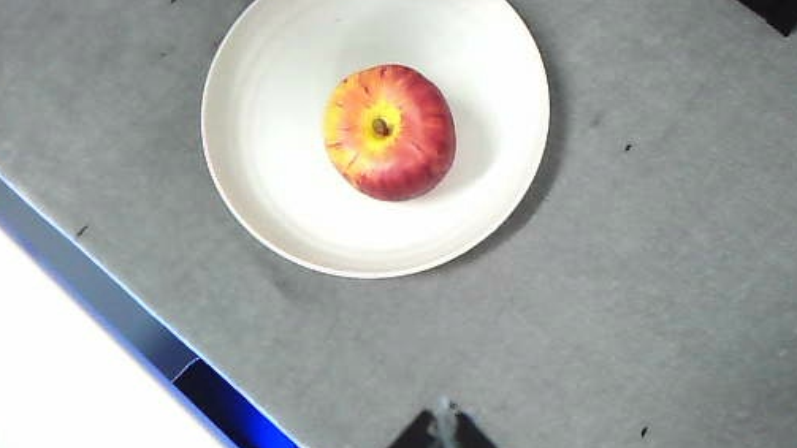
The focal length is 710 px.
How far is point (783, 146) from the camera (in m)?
0.416
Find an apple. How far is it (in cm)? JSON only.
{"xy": [387, 130], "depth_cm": 37.2}
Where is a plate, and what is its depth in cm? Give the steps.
Position in the image: (281, 60)
Edges: (202, 114), (549, 114)
Size in the image = 549 - 202 = 347 px
Actual size ~ 20.0 cm
Distance = focal length * actual size / size in the image = 710 * 20.0 / 347 = 40.9 cm
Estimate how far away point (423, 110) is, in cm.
37.0
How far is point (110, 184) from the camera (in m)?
0.432
